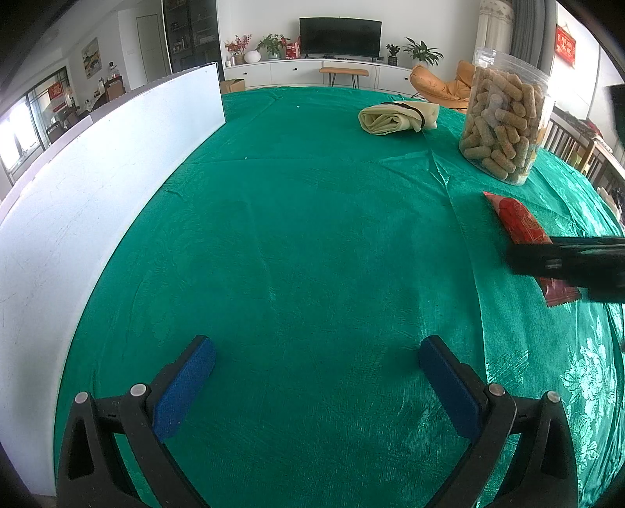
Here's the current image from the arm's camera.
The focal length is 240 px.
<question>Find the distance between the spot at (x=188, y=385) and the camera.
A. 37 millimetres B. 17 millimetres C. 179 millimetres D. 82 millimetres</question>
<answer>D</answer>
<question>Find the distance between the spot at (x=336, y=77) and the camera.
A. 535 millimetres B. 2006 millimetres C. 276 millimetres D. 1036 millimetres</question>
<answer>B</answer>
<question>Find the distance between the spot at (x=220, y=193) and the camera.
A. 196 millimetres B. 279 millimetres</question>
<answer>A</answer>
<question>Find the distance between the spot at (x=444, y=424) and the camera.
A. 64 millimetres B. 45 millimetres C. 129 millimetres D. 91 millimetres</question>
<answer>D</answer>
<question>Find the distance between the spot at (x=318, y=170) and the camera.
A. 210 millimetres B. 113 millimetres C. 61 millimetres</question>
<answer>A</answer>
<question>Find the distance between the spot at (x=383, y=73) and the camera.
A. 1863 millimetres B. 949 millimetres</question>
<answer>A</answer>
